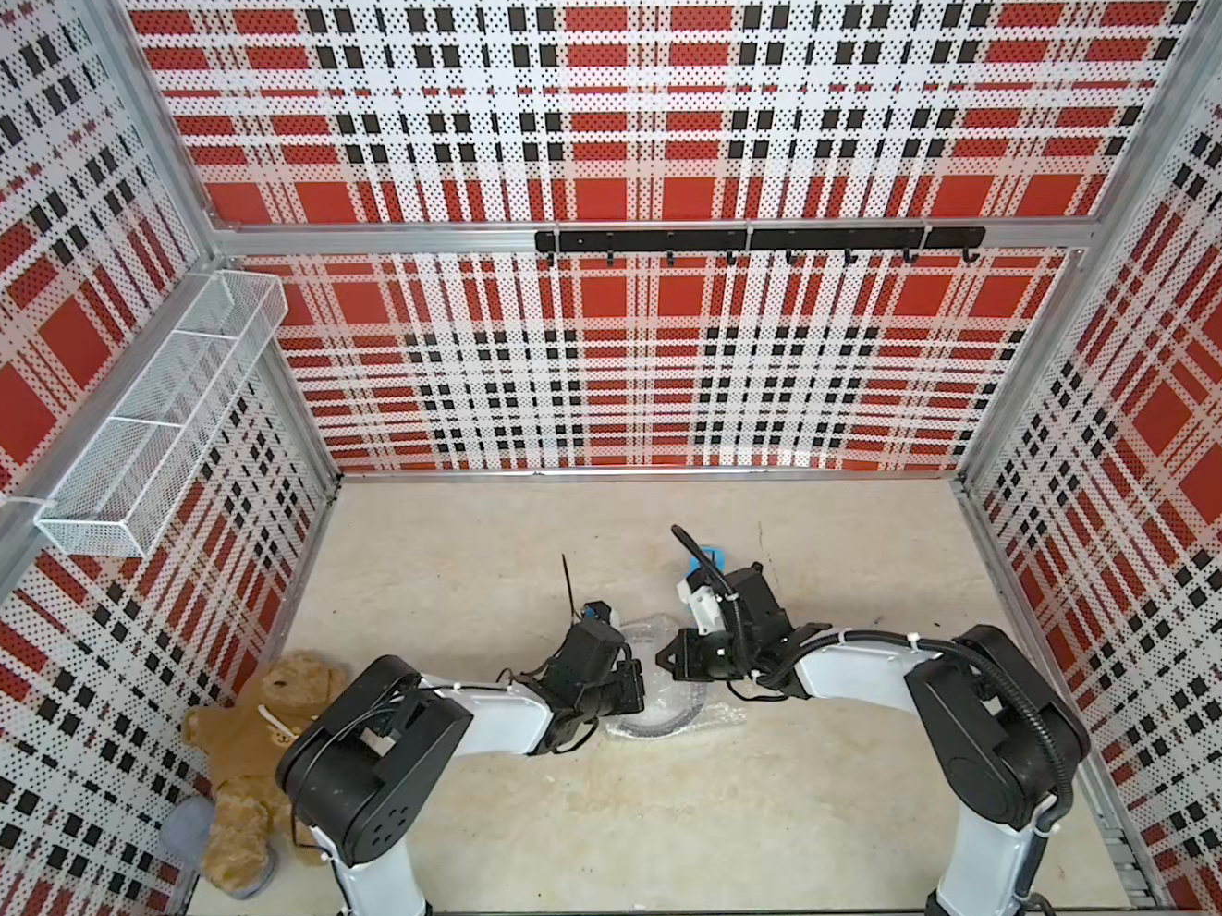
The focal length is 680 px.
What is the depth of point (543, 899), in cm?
79.6
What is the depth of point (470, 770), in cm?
89.1
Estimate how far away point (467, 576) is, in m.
1.09
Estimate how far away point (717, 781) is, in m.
0.89
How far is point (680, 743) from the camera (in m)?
0.91
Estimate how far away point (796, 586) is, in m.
1.08
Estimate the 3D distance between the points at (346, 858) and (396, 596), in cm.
63.4
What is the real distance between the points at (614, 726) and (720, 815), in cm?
17.4
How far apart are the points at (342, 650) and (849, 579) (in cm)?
79.9
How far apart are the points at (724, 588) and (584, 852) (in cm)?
37.1
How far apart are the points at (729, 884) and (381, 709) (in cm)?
49.8
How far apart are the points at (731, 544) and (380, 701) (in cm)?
72.6
